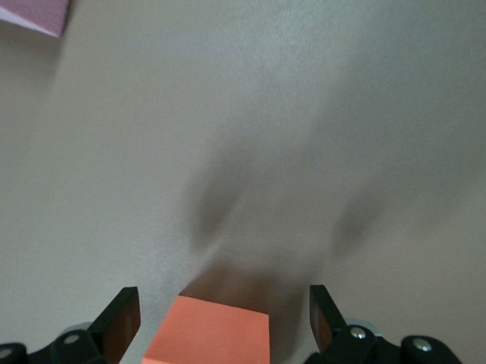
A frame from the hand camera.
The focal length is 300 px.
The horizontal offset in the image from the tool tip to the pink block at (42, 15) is 0.10 meters to the left.
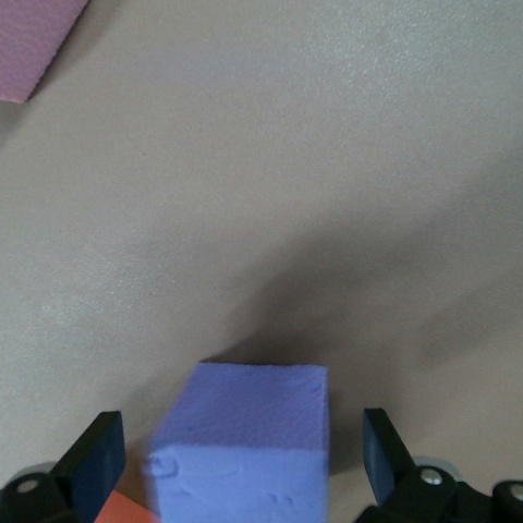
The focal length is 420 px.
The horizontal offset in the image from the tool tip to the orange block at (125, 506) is 0.06 meters to the left.
